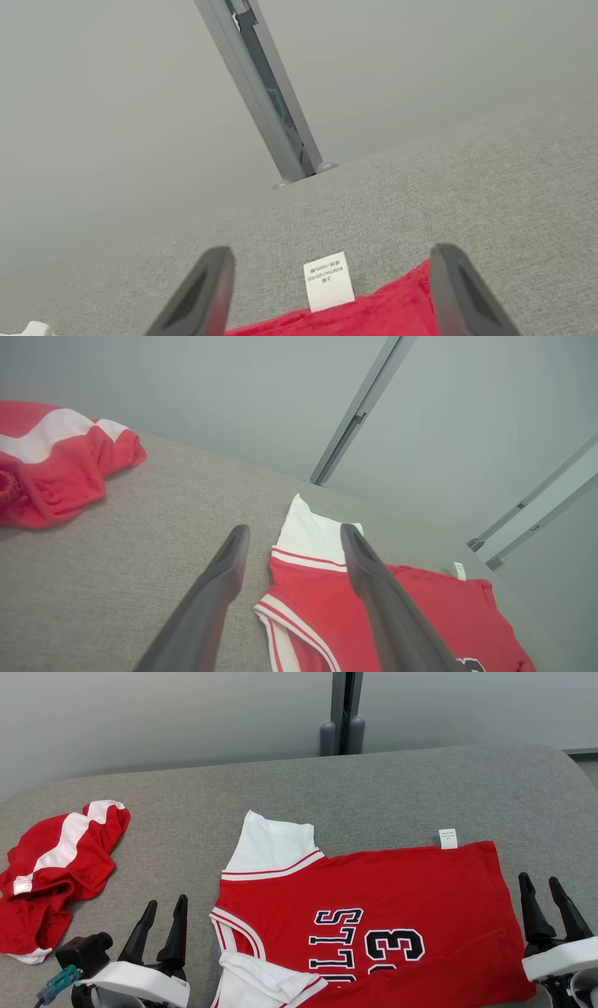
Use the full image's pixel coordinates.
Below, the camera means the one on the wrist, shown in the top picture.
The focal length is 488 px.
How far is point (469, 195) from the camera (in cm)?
32.7
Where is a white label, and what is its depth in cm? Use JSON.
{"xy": [328, 282], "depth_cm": 26.7}
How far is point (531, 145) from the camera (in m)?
0.36
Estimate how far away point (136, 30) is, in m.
0.64
